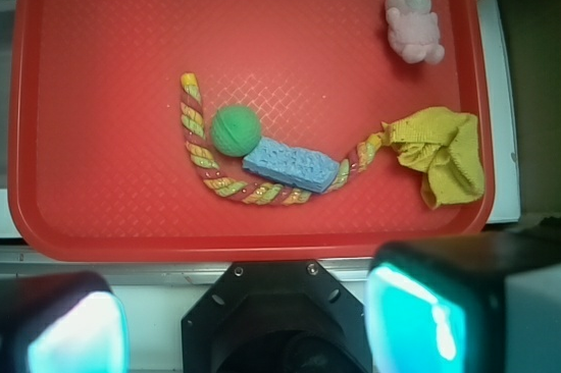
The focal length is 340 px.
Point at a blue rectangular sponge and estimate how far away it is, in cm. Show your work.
Position in the image: (291, 167)
Edges: (251, 153), (334, 178)
Apparent size = sqrt((334 - 251)^2 + (178 - 153)^2) = 87 px
Actual size: about 6.9 cm
Distance from the camera = focal length * actual size / apparent size = 340 * 6.9 / 87 = 27.0 cm
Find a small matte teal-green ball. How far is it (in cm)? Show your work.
Position in the image: (236, 130)
Edges: (236, 105), (236, 157)
Apparent size = 157 - 105 = 52 px
Actual size: about 4.1 cm
Distance from the camera = focal length * actual size / apparent size = 340 * 4.1 / 52 = 26.8 cm
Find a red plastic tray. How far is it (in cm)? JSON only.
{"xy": [103, 15], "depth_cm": 29.1}
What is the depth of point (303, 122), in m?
0.292
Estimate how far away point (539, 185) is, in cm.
27.8
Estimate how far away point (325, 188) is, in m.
0.270
